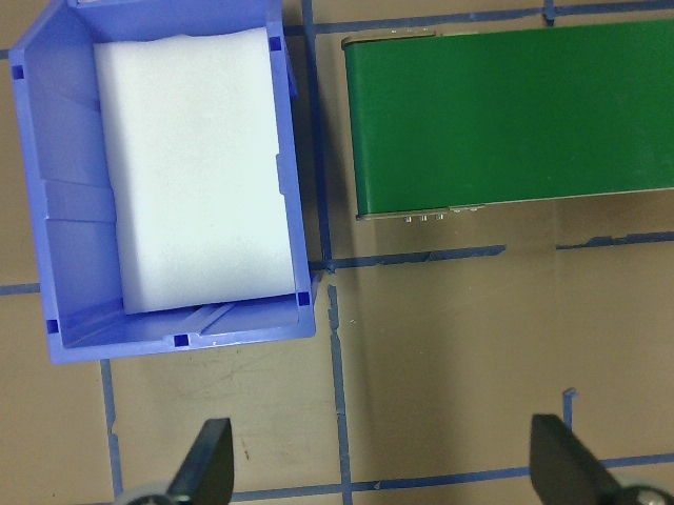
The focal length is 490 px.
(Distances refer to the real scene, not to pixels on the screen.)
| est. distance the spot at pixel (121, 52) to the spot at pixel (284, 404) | 381 mm |
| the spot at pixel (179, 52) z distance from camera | 456 mm |
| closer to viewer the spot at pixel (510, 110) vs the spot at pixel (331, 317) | the spot at pixel (510, 110) |
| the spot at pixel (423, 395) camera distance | 511 mm |
